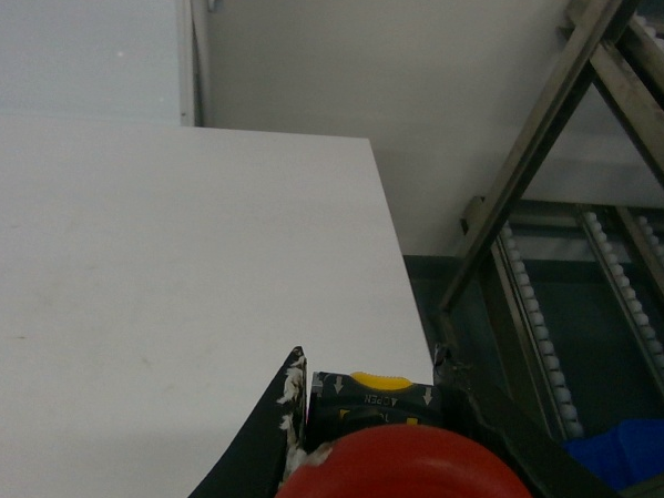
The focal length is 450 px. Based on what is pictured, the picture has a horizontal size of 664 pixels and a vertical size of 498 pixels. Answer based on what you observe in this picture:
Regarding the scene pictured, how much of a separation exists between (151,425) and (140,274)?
0.15 m

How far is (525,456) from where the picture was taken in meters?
0.07

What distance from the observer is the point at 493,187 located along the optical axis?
3.197ft

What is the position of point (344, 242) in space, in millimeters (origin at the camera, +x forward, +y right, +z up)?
(498, 14, 7)

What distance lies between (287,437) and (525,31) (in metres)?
1.00

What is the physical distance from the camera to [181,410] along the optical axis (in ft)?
1.13

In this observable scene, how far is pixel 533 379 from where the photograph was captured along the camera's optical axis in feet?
3.02

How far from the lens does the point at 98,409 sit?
337mm

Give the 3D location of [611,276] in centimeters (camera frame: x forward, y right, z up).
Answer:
(112.3, 70.4, -7.1)

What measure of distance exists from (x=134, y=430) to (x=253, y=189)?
296 millimetres

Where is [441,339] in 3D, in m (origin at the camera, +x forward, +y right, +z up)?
(1.229, 0.302, -0.252)

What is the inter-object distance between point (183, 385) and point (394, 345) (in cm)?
18.7

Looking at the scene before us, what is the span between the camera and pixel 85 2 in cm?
53.6

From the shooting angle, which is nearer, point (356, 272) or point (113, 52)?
point (356, 272)

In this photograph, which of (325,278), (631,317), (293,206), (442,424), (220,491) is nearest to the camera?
(220,491)

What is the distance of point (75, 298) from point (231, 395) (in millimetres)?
170

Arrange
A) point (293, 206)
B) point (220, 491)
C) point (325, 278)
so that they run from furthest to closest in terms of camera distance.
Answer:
point (293, 206), point (325, 278), point (220, 491)

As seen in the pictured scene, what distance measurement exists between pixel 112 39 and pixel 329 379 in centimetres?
60.9

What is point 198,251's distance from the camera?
45.8cm

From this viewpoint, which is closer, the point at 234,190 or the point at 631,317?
the point at 234,190

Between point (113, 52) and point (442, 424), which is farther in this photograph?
point (113, 52)

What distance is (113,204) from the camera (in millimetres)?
487

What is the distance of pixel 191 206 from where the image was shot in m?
0.50
